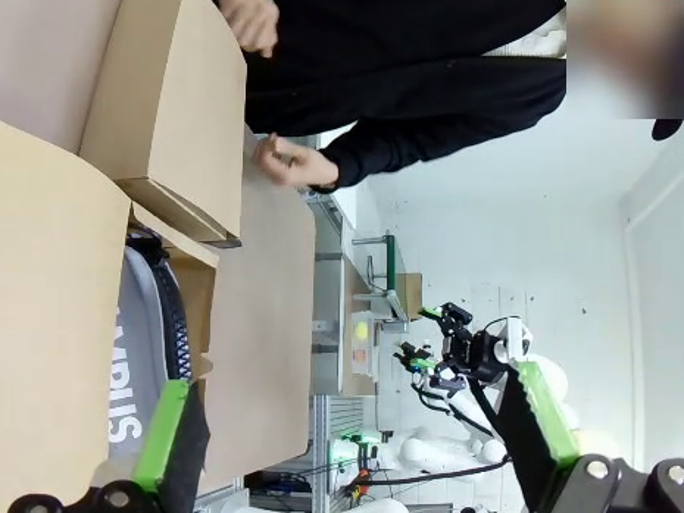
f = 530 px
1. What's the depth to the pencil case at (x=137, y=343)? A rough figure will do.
~44 centimetres.
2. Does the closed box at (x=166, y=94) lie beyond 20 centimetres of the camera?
Yes.
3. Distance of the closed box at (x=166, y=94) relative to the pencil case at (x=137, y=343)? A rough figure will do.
~22 centimetres.
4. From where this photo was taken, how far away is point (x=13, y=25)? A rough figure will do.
~36 centimetres.
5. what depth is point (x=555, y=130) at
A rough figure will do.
~294 centimetres.
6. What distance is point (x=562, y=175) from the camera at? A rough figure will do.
~338 centimetres.
